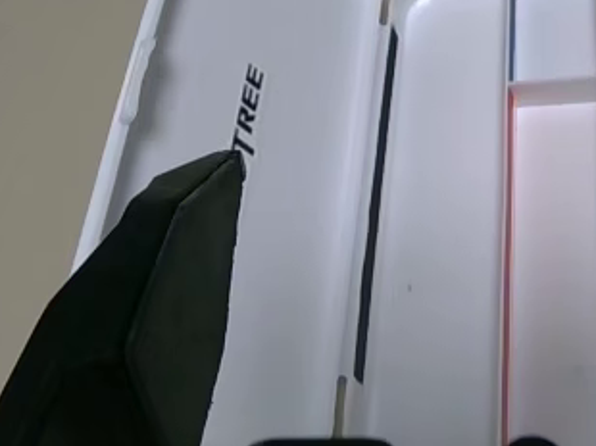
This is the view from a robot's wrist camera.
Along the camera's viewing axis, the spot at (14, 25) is 0.388 m out.
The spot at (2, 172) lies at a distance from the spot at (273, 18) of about 0.156 m.
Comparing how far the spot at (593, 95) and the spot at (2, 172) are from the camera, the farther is the spot at (2, 172).
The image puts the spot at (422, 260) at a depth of 0.254 m.
